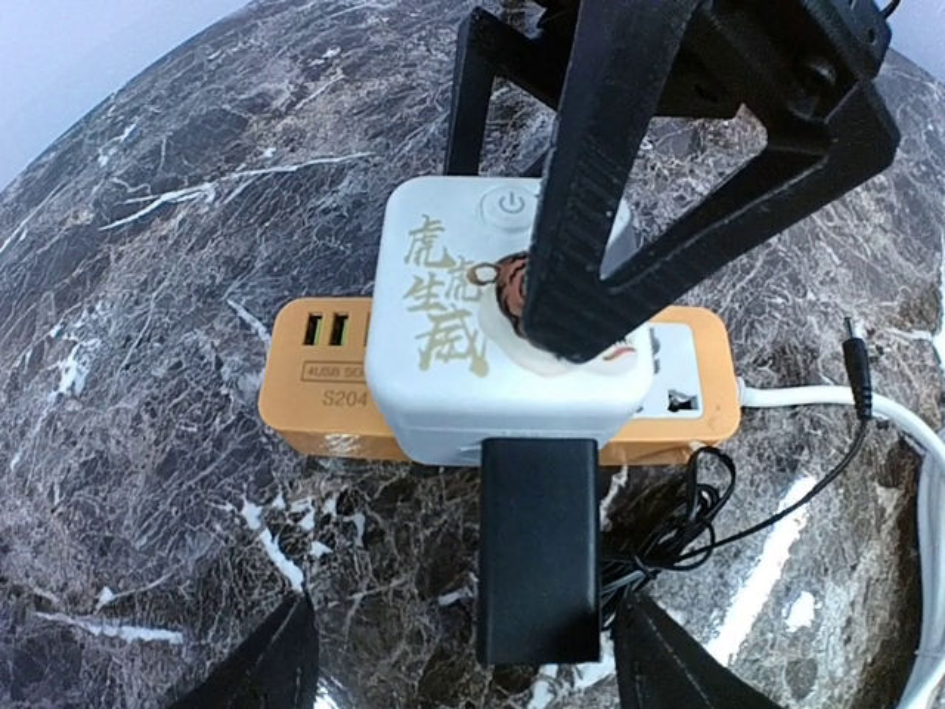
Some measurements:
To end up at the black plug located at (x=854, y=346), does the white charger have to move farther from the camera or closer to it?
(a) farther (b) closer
a
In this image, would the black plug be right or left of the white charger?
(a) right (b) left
a
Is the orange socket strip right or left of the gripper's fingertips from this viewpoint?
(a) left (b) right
a
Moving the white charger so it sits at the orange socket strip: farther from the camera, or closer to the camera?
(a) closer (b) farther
b
